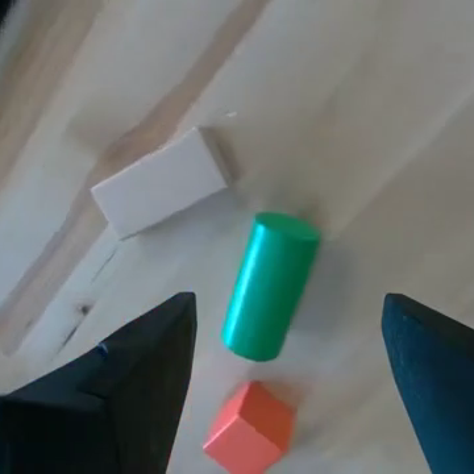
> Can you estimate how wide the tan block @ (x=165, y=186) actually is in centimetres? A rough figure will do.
The real-world width of the tan block @ (x=165, y=186) is close to 3 centimeters.
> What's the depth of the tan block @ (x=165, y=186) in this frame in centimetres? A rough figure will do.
The z-distance from the camera to the tan block @ (x=165, y=186) is 19 centimeters.
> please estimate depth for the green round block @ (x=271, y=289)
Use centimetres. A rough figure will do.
In this image, the depth of the green round block @ (x=271, y=289) is roughly 18 centimeters.
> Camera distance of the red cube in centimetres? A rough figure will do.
The range from the camera to the red cube is 21 centimeters.
